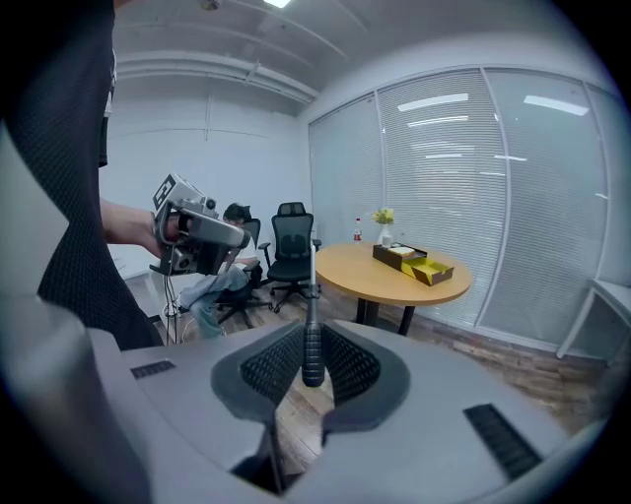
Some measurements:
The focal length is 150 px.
Input: How far is the spot at pixel (398, 160) from where the picture was taken? I need it in cm.
Output: 119.9 cm
Input: Which of these is closer to the viewer: the spot at pixel (253, 293) or the spot at pixel (413, 167)?
Output: The spot at pixel (413, 167)
Input: The spot at pixel (373, 287): less than 40 cm from camera? (Y/N)
Output: N
Input: Depth check: is the spot at pixel (336, 123) in front of the spot at pixel (269, 146) from the camera's point of view? (Y/N)
Output: Y
Input: Estimate the distance between the camera and the spot at pixel (333, 252). I need it in cm.
Output: 107.0 cm
